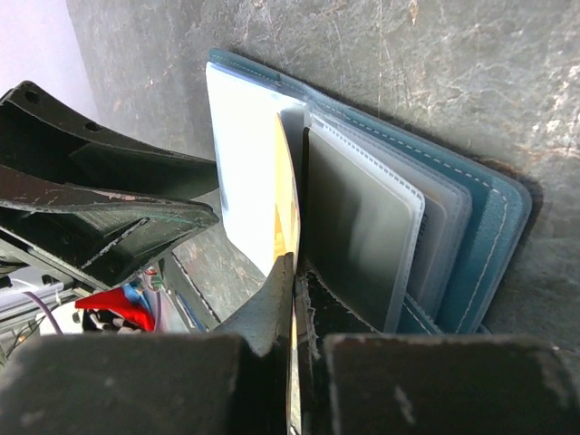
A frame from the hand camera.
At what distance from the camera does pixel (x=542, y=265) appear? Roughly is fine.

The camera is 3 in from pixel (x=542, y=265).

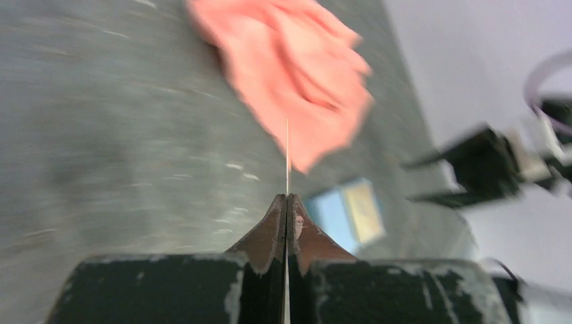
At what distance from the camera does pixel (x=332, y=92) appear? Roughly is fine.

The camera is 16 in from pixel (x=332, y=92).

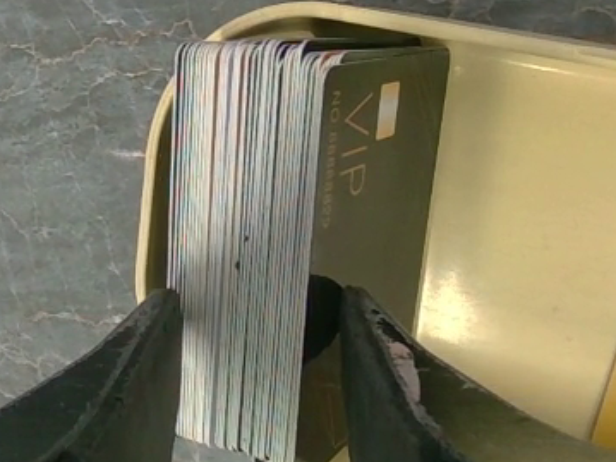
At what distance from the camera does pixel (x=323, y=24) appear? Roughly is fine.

The camera is 6 in from pixel (x=323, y=24).

